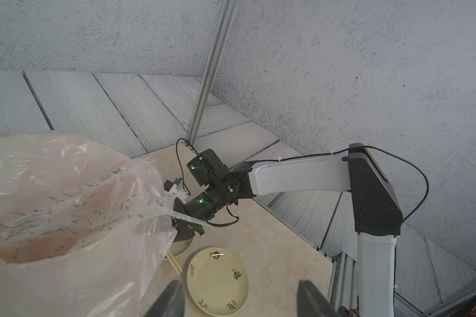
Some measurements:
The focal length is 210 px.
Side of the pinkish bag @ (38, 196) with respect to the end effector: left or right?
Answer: Confirmed: left.
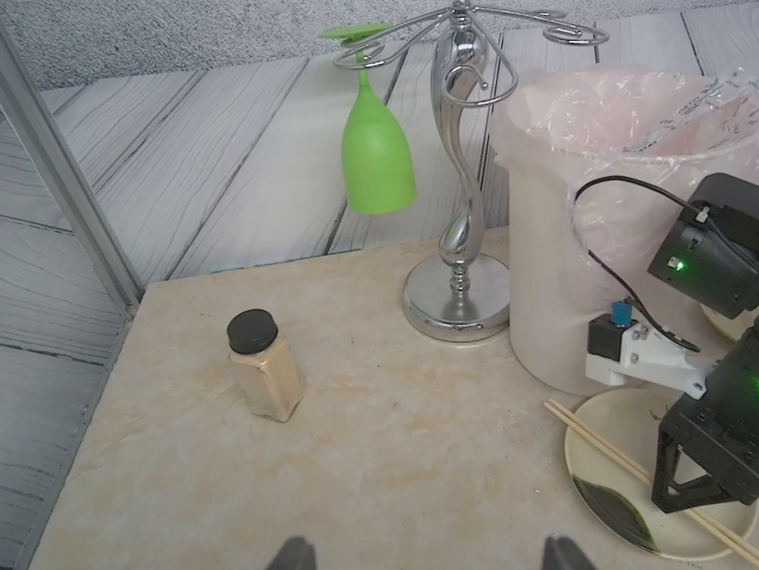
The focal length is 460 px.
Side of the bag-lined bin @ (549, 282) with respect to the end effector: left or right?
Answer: Confirmed: right.
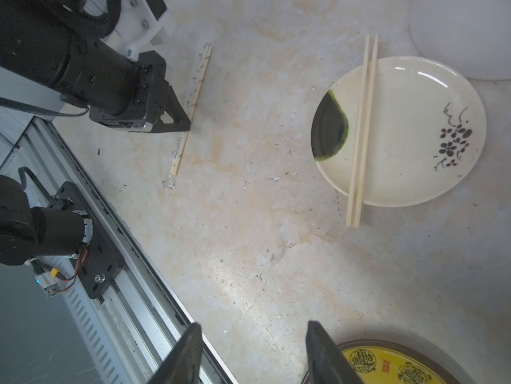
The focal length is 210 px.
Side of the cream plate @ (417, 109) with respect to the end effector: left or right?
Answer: Confirmed: right.
